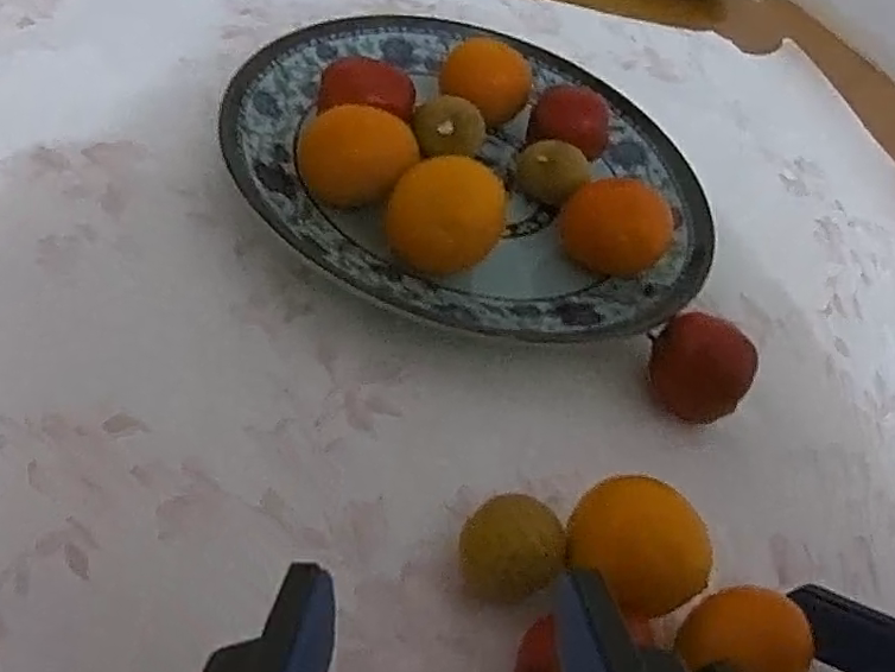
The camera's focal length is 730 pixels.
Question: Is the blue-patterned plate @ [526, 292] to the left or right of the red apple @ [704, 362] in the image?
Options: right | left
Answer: left

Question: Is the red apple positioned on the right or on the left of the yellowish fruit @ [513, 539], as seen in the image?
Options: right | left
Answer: right

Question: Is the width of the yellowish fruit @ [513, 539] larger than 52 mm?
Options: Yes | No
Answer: No

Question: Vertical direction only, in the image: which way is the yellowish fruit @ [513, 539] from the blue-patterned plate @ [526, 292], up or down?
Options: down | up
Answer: down

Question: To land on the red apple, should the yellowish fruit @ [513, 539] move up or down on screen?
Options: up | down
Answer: up

